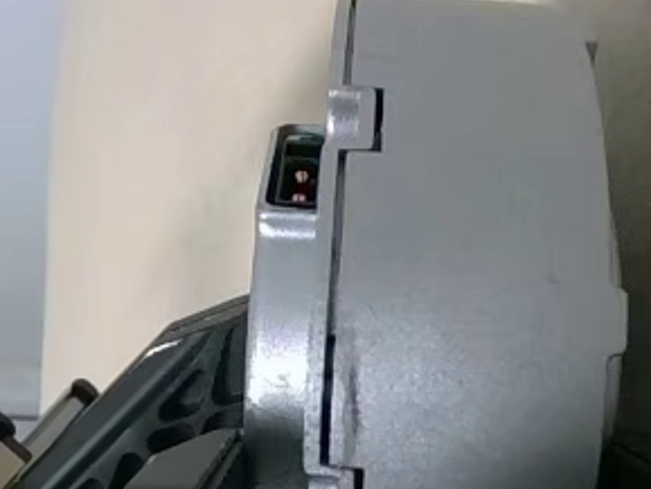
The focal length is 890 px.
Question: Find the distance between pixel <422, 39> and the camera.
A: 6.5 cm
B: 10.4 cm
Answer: B

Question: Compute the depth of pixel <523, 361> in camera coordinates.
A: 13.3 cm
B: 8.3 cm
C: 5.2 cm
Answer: B

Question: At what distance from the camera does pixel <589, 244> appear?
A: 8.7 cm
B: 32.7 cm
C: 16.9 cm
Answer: A

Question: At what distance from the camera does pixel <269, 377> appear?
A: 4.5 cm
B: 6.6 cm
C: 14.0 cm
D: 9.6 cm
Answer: D

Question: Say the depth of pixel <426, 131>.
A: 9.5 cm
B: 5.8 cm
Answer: A

